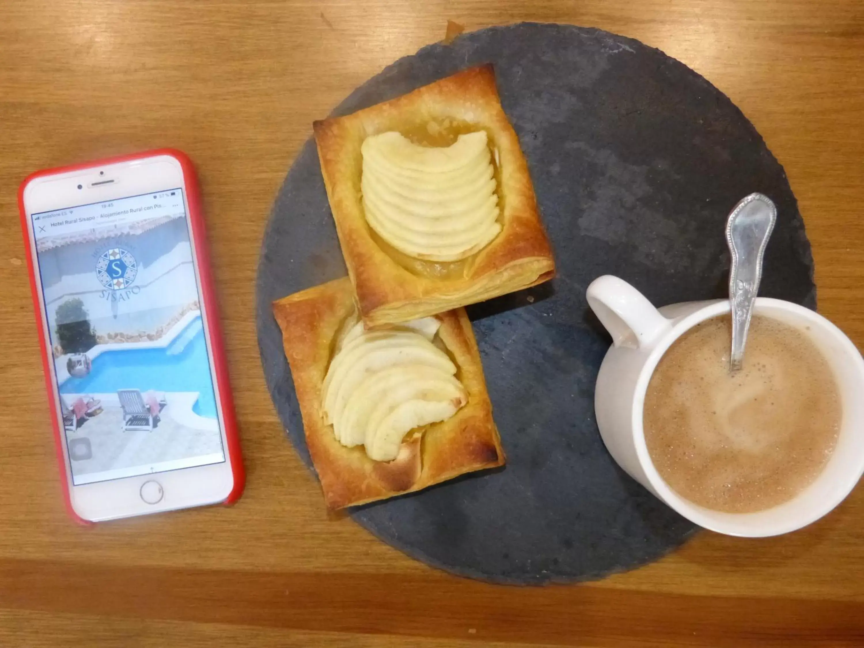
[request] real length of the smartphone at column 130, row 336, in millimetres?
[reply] 164 mm.
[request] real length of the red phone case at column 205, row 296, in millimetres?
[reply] 167 mm.
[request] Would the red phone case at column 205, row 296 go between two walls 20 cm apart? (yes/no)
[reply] Yes.
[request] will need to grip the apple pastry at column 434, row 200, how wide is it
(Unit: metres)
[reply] 0.086 m.
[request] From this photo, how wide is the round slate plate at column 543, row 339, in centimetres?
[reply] 24.3 cm.
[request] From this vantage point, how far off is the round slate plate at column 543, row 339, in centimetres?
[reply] 40.3 cm.
